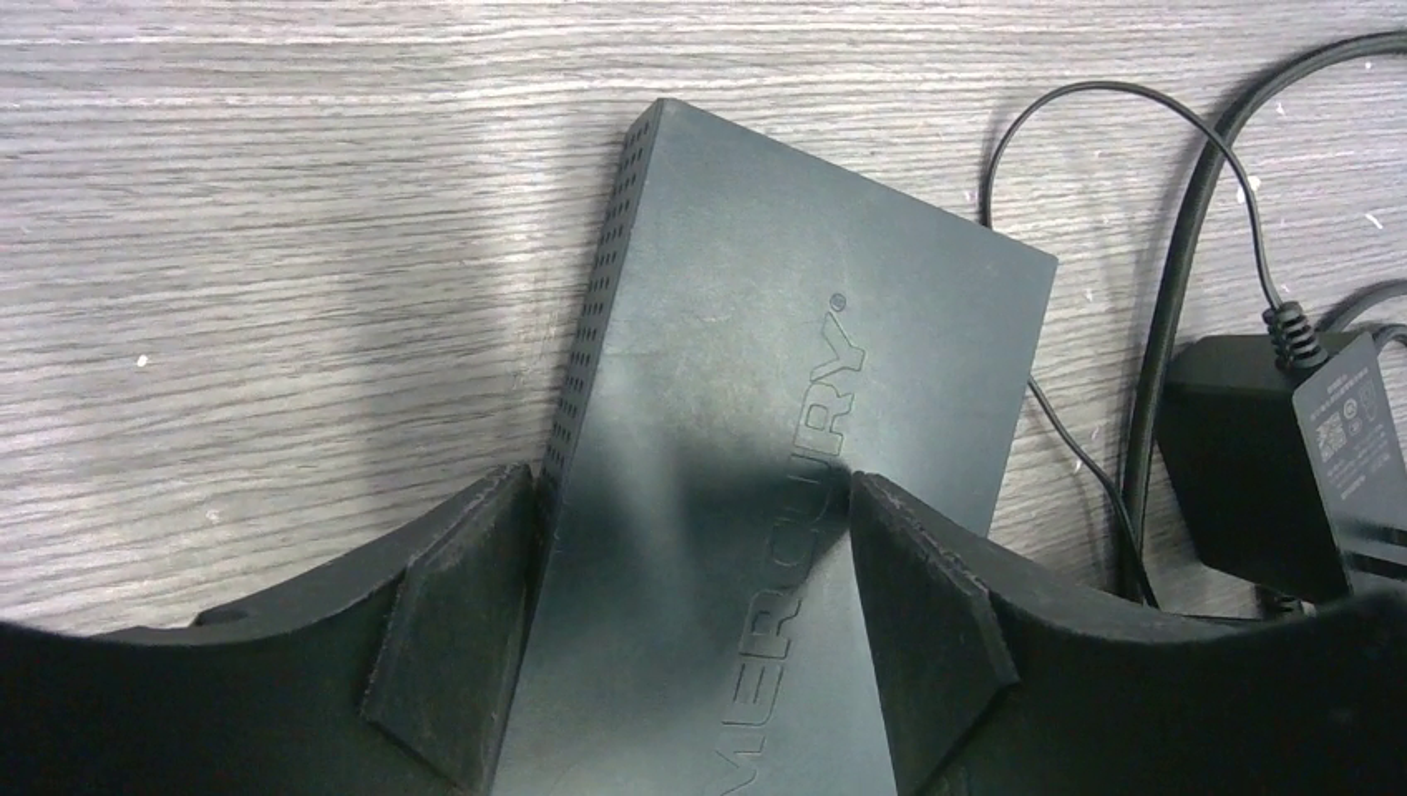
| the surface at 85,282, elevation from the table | 0cm. |
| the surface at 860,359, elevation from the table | 3cm. |
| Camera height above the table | 15cm. |
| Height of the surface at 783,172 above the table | 3cm. |
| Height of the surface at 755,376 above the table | 3cm. |
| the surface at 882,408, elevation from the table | 3cm. |
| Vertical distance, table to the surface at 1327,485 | 4cm. |
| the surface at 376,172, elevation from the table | 0cm. |
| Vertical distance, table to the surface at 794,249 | 3cm. |
